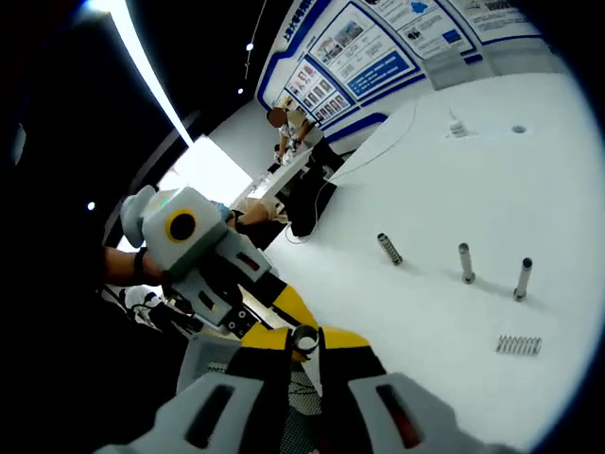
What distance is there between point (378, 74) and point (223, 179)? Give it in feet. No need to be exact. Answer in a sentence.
Point (378, 74) and point (223, 179) are 12 feet apart.
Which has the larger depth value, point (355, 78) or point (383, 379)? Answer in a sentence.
Out of point (355, 78) and point (383, 379), the one further from the camera is point (355, 78).
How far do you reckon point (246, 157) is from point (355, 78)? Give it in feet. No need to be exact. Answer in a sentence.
The direct distance between point (246, 157) and point (355, 78) works out to 10 feet.
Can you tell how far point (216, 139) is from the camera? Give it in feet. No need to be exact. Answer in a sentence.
Seen from the camera, point (216, 139) lies at a depth of 12 feet.
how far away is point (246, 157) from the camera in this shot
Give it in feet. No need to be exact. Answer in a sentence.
The distance from the camera to point (246, 157) is 13 feet.
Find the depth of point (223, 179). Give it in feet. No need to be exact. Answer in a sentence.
Relative to the camera, point (223, 179) sits at a depth of 13 feet.
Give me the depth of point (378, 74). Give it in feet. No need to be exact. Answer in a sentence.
From the lens, point (378, 74) is about 6 feet away.
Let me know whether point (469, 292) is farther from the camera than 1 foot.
No.
